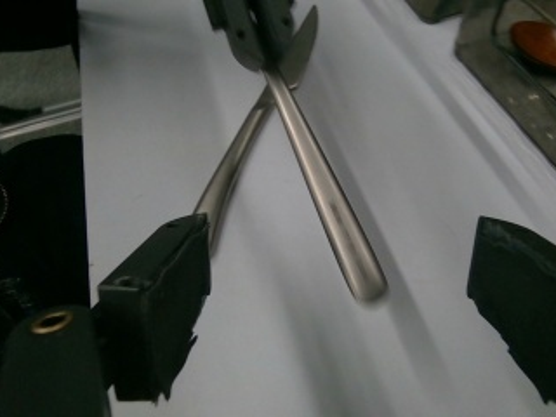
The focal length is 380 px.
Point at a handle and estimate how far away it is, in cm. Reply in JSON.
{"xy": [357, 261], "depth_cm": 13.0}
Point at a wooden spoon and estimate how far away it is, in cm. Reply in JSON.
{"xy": [546, 47], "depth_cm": 23.2}
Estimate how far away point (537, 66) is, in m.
0.238
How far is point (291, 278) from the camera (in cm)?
19.1
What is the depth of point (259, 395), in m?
0.164
